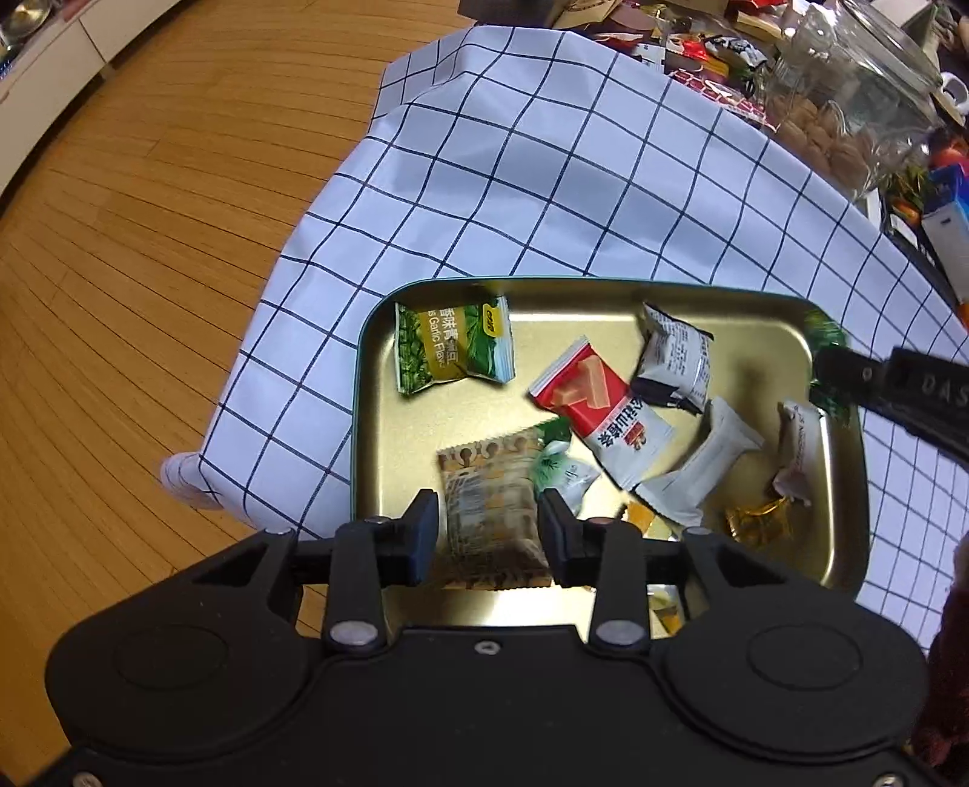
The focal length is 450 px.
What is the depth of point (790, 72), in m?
0.249
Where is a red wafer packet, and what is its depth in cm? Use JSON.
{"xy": [613, 422], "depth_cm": 23.9}
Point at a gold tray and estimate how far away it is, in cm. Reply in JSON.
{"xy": [758, 353], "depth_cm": 26.6}
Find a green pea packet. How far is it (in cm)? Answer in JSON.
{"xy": [442, 345], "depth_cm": 22.8}
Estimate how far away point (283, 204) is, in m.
0.635
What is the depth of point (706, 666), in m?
0.049
